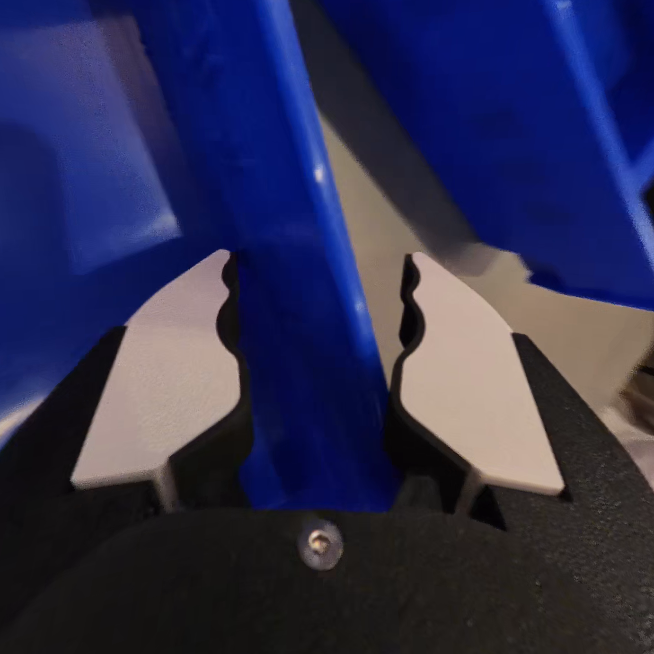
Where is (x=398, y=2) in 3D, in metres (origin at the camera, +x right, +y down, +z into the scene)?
(0.025, -0.113, 0.118)

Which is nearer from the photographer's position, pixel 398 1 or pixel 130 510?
pixel 130 510

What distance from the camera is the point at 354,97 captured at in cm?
16.6

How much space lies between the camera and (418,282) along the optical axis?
0.109 m

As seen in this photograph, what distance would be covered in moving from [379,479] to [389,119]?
0.519 ft

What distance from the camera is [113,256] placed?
14.8 centimetres

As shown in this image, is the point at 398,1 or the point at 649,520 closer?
the point at 649,520

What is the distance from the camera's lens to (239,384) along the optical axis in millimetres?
78

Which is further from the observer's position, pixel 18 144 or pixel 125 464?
pixel 18 144

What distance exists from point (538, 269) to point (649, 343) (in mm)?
211

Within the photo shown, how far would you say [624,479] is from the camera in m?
0.066

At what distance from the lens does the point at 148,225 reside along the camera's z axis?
0.150 m

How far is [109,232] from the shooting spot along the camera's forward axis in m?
0.145

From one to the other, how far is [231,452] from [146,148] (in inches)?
4.92

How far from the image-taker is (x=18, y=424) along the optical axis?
0.156m

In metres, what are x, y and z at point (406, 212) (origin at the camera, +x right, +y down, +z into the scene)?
(0.043, -0.063, 0.198)

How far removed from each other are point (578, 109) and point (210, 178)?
0.405ft

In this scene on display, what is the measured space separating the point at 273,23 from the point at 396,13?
0.088 meters

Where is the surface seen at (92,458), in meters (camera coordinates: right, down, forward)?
(-0.038, 0.021, 0.066)

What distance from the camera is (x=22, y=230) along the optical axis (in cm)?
13.4

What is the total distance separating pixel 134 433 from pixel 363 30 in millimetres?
165
